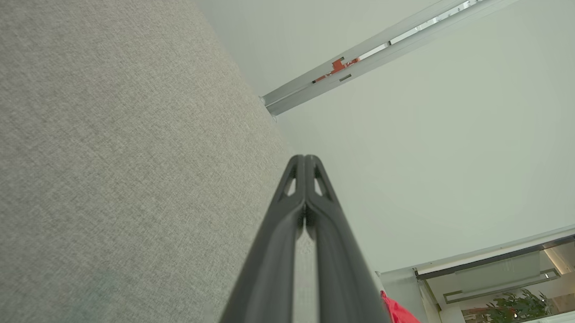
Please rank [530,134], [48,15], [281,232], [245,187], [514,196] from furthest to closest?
[514,196]
[530,134]
[245,187]
[48,15]
[281,232]

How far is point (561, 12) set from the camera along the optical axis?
54.0cm

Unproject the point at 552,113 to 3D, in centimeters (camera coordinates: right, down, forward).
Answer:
(77.3, -13.9, 68.1)

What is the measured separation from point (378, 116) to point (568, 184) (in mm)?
708

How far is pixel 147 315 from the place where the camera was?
0.537 ft

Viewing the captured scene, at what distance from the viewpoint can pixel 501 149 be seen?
2.531 feet

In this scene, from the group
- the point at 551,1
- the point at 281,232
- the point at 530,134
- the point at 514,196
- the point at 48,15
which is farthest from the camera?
the point at 514,196

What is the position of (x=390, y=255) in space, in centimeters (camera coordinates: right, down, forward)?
(45.4, 41.7, 112.7)

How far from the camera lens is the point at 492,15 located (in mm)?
573

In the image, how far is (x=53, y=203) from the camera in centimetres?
14.1

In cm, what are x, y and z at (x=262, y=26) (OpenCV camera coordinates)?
(-6.6, -35.7, 65.9)

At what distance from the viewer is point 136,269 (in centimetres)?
16.6

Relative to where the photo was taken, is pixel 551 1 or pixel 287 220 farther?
pixel 551 1

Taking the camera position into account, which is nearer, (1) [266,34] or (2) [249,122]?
(2) [249,122]

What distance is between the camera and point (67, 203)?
14.6 cm

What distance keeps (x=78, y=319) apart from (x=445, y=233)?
116.7cm

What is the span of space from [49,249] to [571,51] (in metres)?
1.02

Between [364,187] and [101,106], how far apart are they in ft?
2.82

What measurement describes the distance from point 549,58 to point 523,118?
0.18 m

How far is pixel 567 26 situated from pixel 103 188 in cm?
96.5

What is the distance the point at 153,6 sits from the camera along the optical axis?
0.27 m

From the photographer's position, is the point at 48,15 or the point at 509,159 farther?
the point at 509,159

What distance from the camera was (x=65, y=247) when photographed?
5.50 inches
